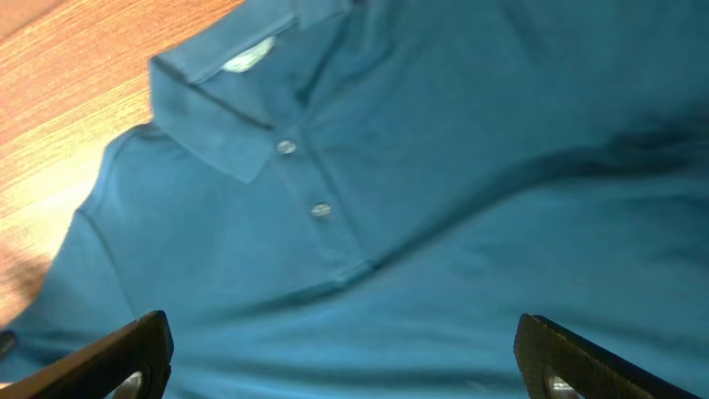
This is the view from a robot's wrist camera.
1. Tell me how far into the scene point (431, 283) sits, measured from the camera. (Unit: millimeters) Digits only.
285
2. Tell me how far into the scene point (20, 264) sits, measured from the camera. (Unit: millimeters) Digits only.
376
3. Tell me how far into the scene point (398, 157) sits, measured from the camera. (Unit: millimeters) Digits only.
287
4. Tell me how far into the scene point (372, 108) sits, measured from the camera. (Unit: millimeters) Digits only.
287
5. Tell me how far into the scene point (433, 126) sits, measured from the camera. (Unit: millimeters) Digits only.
279
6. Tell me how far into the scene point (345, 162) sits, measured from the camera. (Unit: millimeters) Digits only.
295
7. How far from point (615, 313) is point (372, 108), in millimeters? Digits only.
238
